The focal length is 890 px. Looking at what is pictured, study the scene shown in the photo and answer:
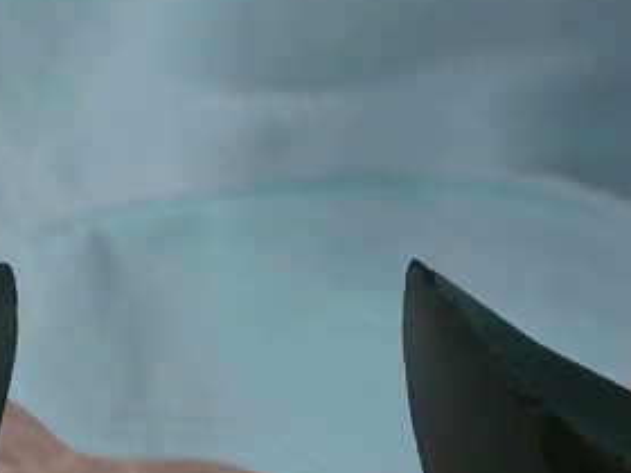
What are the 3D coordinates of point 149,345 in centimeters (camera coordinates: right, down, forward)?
(-4.5, 3.0, 24.1)

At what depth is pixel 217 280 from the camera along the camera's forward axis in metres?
0.22

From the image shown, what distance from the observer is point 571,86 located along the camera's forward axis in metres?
0.16

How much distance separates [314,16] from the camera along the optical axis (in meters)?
0.17

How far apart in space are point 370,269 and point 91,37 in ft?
0.26

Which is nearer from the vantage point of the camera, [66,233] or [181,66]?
[181,66]

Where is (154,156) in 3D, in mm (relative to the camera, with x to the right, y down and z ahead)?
(-36, -18, 197)

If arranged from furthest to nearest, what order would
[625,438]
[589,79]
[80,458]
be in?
[80,458] > [589,79] > [625,438]

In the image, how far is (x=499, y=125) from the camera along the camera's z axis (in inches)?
6.72

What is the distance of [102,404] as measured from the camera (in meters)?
0.27

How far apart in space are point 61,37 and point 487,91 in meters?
0.09

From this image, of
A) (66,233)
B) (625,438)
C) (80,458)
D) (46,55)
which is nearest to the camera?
(625,438)

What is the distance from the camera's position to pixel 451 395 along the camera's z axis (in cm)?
11.6

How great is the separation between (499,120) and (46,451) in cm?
19.7

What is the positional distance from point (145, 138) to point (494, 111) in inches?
3.00

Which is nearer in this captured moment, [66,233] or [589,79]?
[589,79]

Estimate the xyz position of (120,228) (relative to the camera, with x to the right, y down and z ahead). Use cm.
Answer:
(-4.8, -0.2, 21.5)

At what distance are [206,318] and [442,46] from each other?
0.327 feet

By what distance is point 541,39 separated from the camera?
0.16 m

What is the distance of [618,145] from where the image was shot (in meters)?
0.17

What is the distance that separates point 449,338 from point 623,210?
0.07 m

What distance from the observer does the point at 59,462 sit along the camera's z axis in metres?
0.29
